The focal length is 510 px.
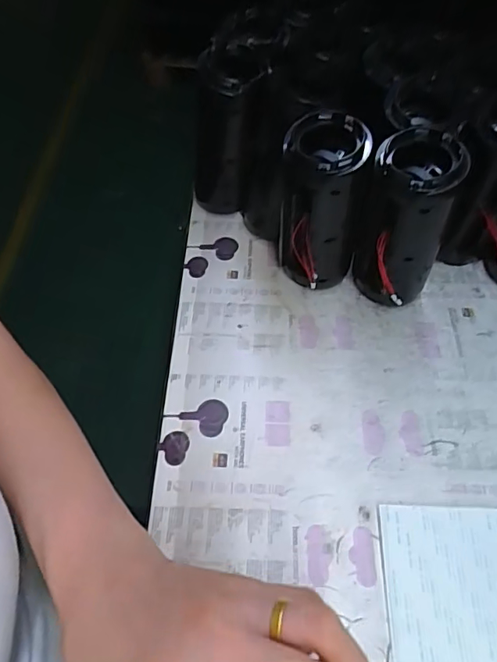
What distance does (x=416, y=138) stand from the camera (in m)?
0.360

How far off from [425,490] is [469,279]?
0.214m

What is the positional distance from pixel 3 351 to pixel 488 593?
357mm

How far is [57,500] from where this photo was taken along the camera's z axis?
0.968ft

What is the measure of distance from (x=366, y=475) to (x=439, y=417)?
3.02 inches

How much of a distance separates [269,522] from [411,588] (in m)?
0.097

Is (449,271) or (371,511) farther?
(449,271)

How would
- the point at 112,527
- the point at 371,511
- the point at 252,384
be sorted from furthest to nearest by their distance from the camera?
the point at 252,384, the point at 371,511, the point at 112,527

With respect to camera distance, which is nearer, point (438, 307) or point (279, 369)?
point (279, 369)

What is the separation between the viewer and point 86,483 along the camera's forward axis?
309mm

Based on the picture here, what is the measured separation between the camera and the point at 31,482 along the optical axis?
11.80 inches

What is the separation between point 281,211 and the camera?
0.488 metres

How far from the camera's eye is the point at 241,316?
447 millimetres

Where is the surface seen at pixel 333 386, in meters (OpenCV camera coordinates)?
(0.067, 0.044, 0.408)

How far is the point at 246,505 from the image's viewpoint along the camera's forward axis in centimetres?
35.3

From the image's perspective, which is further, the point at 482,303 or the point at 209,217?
the point at 209,217

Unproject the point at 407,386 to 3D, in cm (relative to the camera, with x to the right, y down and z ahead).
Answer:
(12.7, 4.4, 40.8)

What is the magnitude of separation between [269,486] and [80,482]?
0.128m

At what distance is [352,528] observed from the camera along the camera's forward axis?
1.134 ft

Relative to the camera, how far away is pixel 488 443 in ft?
1.252

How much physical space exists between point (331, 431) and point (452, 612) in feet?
0.446

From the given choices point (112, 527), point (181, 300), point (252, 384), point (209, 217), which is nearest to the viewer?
point (112, 527)

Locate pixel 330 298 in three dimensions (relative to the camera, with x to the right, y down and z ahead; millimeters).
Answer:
(73, -29, 459)
